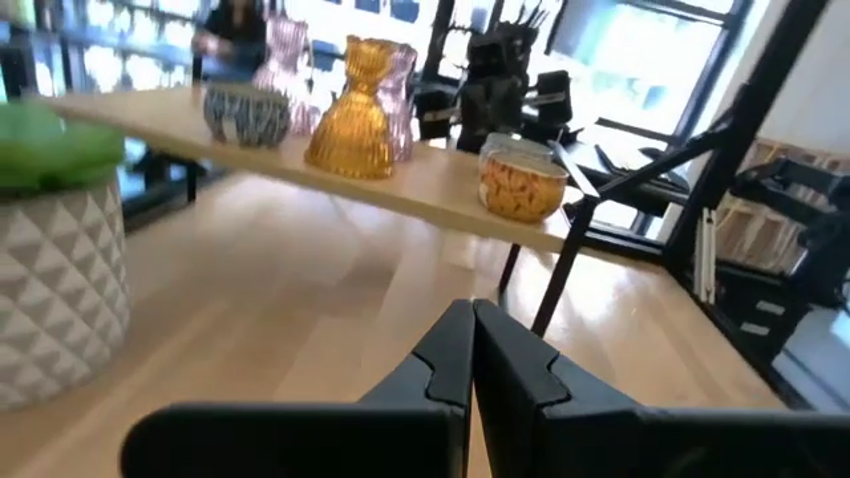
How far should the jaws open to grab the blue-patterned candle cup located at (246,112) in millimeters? 58
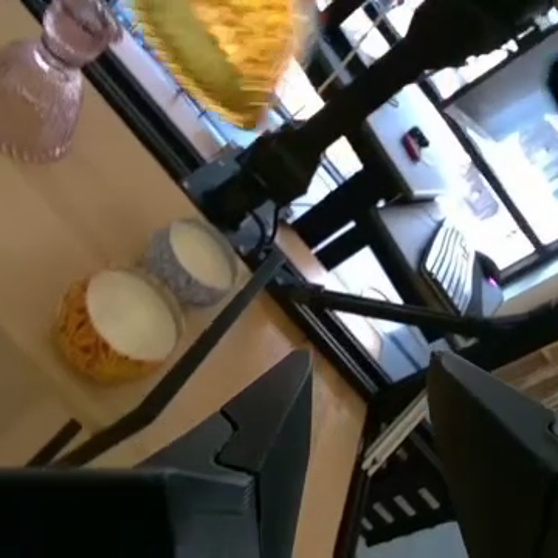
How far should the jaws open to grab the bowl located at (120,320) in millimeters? 63
